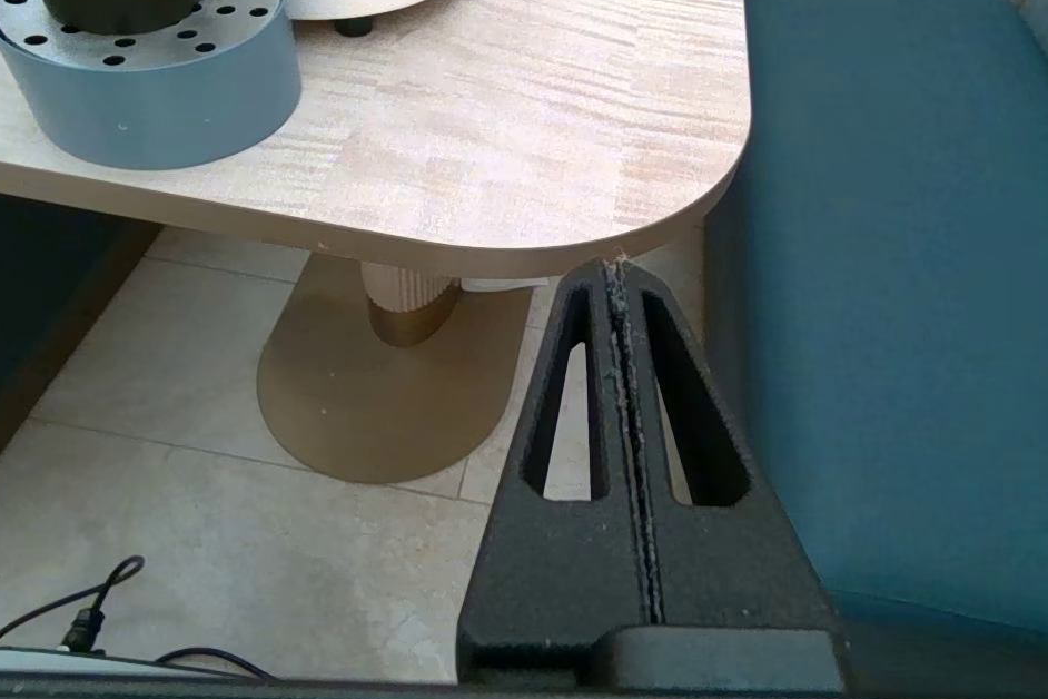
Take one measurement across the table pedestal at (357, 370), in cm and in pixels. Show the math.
Real size ≈ 39.7 cm
Edge pixels: (262, 355), (508, 396)
Apparent size = √((508 − 262)² + (396 − 355)²) = 249 px
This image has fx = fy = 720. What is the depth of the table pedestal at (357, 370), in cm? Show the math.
Depth = focal length × real size ÷ apparent size = 720 × 39.7 ÷ 249 = 114.8 cm
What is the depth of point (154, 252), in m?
1.245
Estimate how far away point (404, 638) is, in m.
0.892
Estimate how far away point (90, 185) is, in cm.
30.4
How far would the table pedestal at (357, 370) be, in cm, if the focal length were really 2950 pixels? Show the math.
Depth = focal length × real size ÷ apparent size = 2950 × 39.7 ÷ 249 = 470.3 cm
